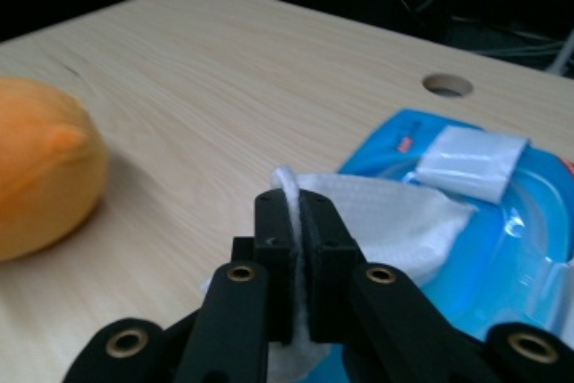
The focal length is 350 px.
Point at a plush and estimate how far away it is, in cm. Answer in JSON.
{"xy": [11, 152], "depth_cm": 19.4}
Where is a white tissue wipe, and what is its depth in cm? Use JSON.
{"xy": [405, 222], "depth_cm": 15.3}
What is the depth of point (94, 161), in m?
0.23
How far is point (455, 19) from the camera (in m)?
1.55
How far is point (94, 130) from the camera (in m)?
0.24
